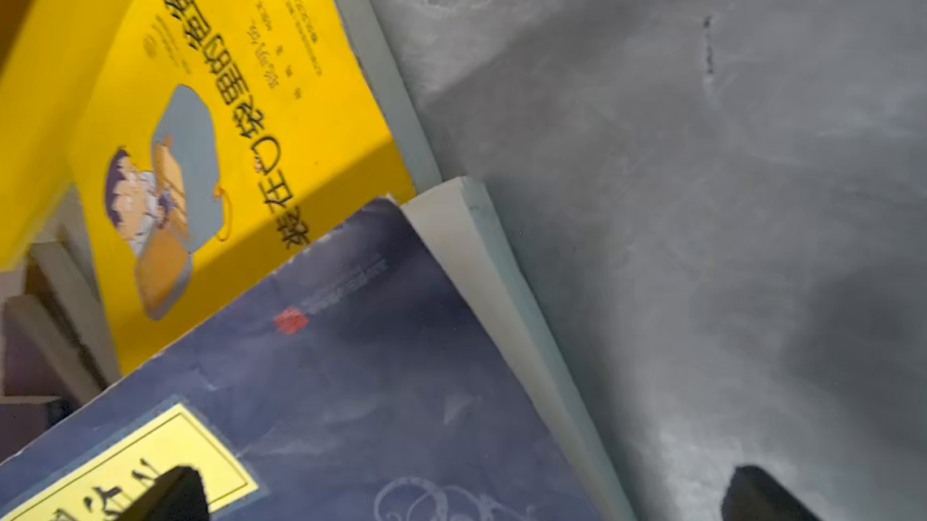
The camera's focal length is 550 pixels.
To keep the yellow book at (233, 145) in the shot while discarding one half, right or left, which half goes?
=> right
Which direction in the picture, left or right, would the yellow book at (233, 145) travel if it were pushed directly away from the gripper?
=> left
